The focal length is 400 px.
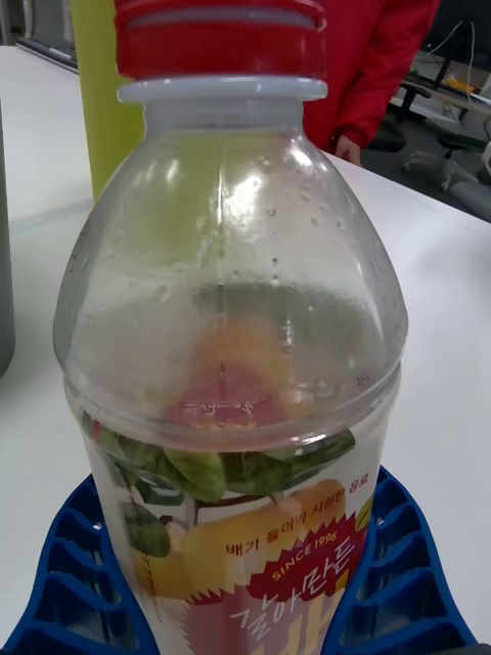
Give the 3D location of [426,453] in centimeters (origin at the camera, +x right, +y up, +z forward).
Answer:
(13.6, -9.3, 29.8)

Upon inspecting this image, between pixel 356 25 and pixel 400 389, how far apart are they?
83.9cm

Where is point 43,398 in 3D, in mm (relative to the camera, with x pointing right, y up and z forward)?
(-131, -45, 261)

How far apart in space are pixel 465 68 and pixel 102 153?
347.0cm

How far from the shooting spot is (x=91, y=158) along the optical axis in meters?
0.362

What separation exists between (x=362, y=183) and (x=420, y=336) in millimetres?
406

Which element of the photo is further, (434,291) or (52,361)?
(434,291)

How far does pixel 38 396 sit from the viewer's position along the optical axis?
261 millimetres

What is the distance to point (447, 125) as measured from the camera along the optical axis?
3.570 meters

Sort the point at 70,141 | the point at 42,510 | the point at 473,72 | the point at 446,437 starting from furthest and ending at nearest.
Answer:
1. the point at 473,72
2. the point at 70,141
3. the point at 446,437
4. the point at 42,510

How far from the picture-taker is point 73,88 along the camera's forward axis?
74.2cm

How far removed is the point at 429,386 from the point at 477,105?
334.1 centimetres

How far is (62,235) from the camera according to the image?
0.397 m

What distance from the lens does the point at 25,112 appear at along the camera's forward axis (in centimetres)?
60.8

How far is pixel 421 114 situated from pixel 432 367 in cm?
409.8

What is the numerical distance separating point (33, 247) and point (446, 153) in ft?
14.094

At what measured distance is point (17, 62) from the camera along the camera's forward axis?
2.553 ft

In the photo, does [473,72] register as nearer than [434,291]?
No

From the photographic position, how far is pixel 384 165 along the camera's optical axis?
3.414 m

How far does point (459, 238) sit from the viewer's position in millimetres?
620

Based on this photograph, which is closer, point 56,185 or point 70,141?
point 56,185

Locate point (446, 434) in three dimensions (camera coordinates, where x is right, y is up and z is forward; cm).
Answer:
(16.1, -8.3, 31.7)

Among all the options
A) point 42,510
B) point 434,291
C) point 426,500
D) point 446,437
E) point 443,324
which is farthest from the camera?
point 434,291
